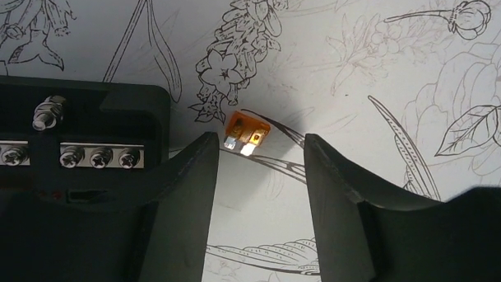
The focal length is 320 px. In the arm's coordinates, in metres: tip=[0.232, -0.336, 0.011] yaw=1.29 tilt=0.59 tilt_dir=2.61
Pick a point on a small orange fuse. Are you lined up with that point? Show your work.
Small orange fuse: pixel (248, 131)
Going straight down, the gripper lands at: (249, 134)
Error right in the image ≈ 0.000 m
Error up in the image ≈ 0.001 m
Image right, in the arm's axes = (cos(yaw), sin(yaw)) = (cos(1.29), sin(1.29)) = (0.277, 0.961)
Image up, in the arm's axes = (-sin(yaw), cos(yaw)) = (-0.961, 0.277)
Move = error right × image right + error up × image up = 0.000 × (0.277, 0.961) + 0.001 × (-0.961, 0.277) = (-0.001, 0.000) m
New position = tip + move = (0.232, -0.336) + (-0.001, 0.000) = (0.231, -0.336) m
Distance to move = √((-0.001)² + 0.000²) = 0.001 m
Lined up (within 0.02 m)? 0.001 < 0.02, so yes
